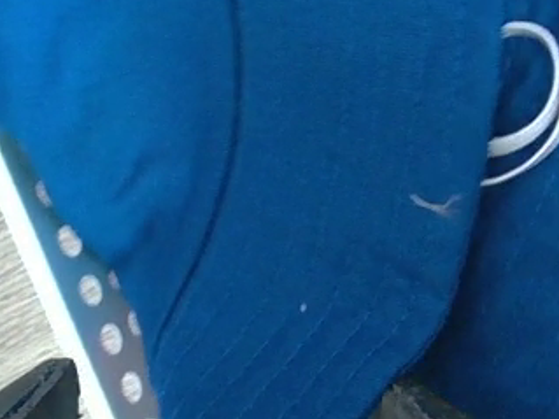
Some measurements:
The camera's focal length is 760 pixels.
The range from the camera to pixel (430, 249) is 5.8 inches.
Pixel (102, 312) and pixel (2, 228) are 4.4 inches apart.
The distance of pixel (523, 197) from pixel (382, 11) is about 1.7 inches.
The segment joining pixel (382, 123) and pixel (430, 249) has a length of 1.0 inches.
